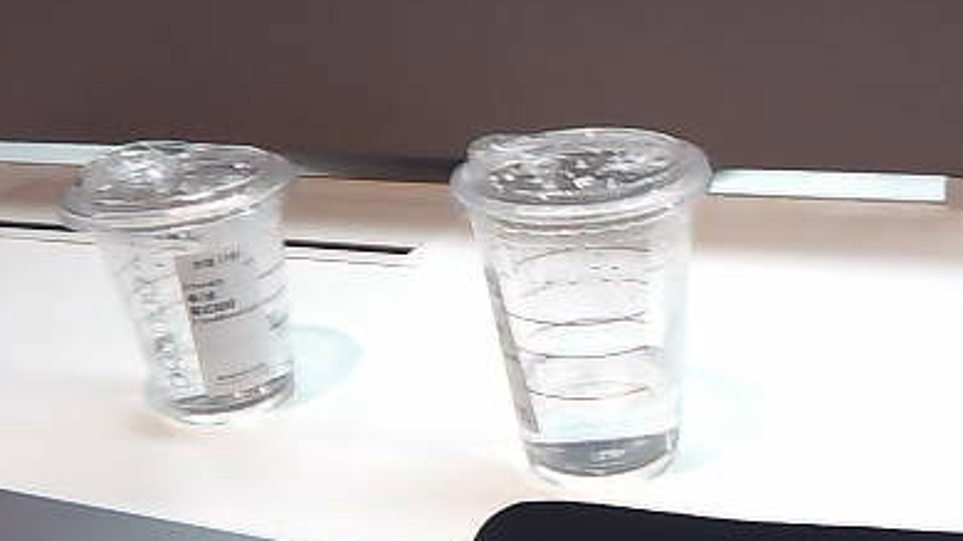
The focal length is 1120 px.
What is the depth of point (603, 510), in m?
0.418
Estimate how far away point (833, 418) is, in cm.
47.7
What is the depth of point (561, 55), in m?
0.712
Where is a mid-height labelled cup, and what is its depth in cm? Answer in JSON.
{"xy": [581, 213], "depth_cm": 37.4}
